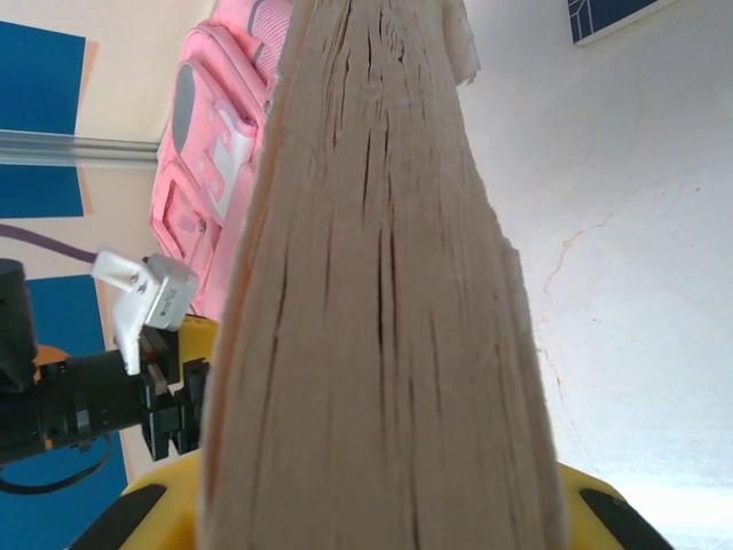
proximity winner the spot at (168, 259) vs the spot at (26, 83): the spot at (168, 259)
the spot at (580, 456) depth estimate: 24.2 cm
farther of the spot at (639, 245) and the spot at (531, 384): the spot at (639, 245)
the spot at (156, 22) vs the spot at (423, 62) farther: the spot at (156, 22)
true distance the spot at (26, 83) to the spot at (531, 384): 83.6 cm
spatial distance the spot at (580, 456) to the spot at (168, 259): 28.1 cm
